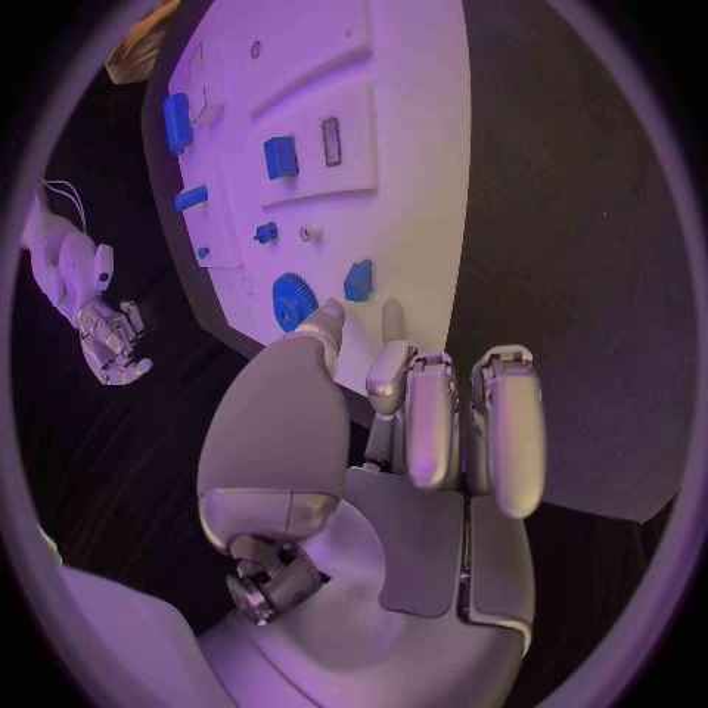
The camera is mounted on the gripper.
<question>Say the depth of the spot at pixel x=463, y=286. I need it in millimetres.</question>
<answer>about 109 mm</answer>
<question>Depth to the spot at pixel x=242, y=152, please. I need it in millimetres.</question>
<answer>about 131 mm</answer>
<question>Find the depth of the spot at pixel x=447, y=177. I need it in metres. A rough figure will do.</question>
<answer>about 0.08 m</answer>
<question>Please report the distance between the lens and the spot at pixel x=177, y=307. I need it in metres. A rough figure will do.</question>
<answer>about 0.71 m</answer>
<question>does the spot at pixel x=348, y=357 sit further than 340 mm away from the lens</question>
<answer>no</answer>
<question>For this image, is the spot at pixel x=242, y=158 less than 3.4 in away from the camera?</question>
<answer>no</answer>
